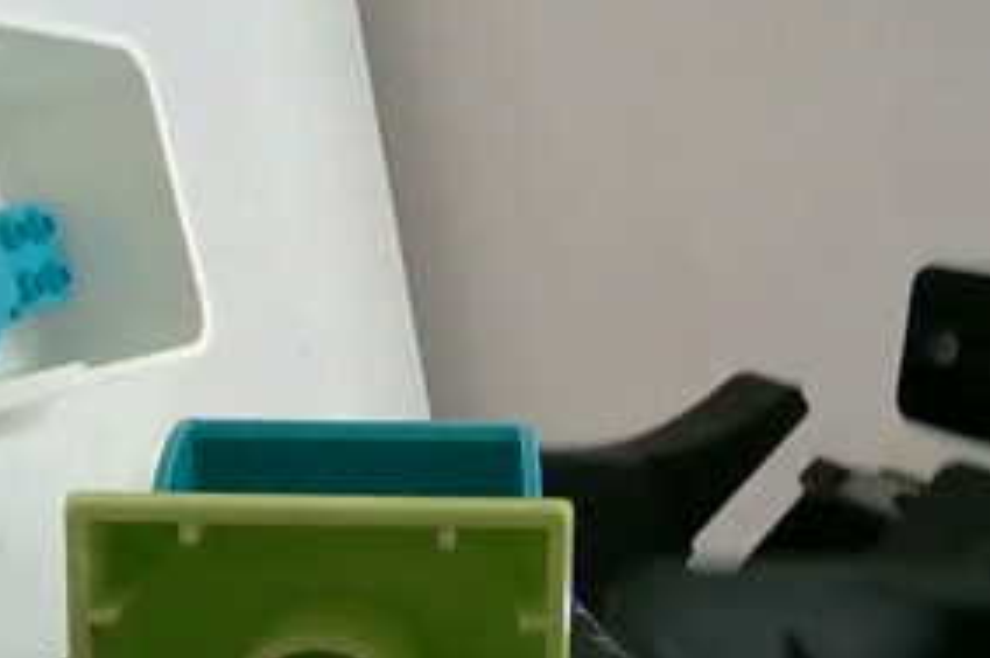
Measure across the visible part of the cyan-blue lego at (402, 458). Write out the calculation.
Physical span ≈ 3.2 cm
Edges: (162, 458), (536, 458)
Span in pixels = 536 - 162 = 374 px
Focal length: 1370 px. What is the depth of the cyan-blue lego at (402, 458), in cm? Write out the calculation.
Distance = focal length * physical span / span in pixels = 1370 * 3.2 / 374 = 11.7 cm
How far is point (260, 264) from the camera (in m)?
0.623
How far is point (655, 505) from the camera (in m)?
0.314
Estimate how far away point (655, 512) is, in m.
0.314
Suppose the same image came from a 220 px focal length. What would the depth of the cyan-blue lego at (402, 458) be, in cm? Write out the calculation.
Distance = focal length * physical span / span in pixels = 220 * 3.2 / 374 = 1.9 cm
